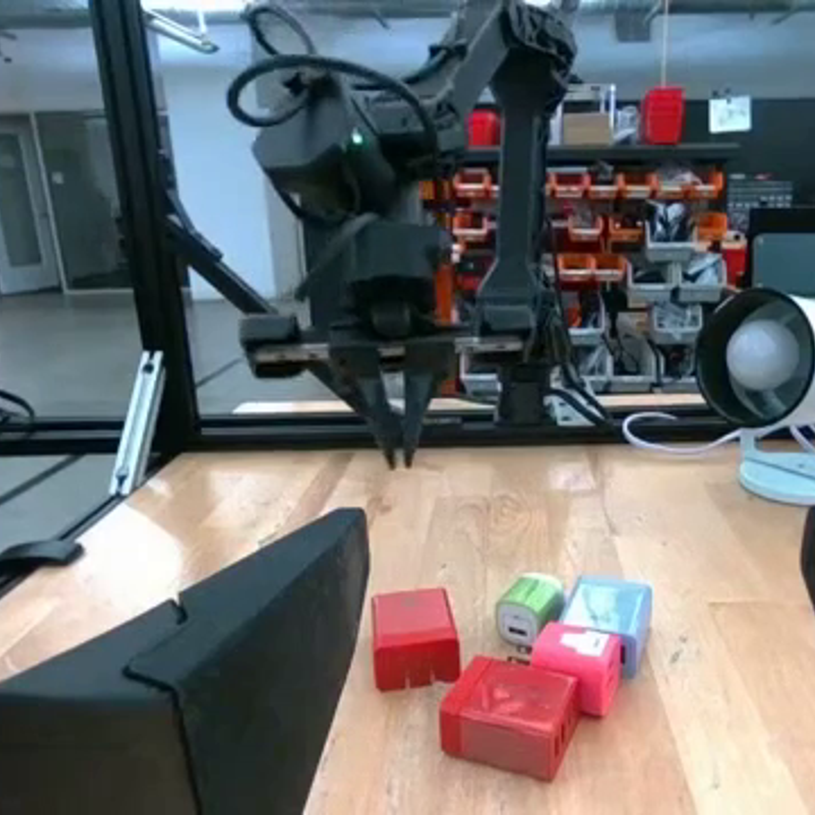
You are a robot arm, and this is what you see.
Give the straight-line distance between the blue block at (607, 607) and the tool tip.
=> 31.1 cm
how far do I still have to push forward to be even with the red plug block at (415, 637)
=> 22.0 cm
In the gripper frame, how far must I translate up or down so I'm aligned with the red plug block at (415, 637)?
=> Down 19.1 cm
The red plug block at (415, 637) on the left side of the tool?
=> Yes
